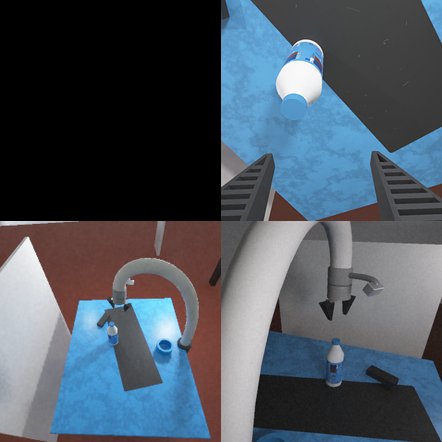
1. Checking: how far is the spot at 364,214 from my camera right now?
205.6 cm.
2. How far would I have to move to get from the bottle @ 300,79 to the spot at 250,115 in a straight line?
26.4 cm.
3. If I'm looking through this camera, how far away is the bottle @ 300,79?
25.7 cm.
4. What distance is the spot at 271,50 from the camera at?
38.7 cm.
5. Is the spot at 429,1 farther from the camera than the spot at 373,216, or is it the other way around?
The spot at 373,216.
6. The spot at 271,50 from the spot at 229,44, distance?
7.7 cm.
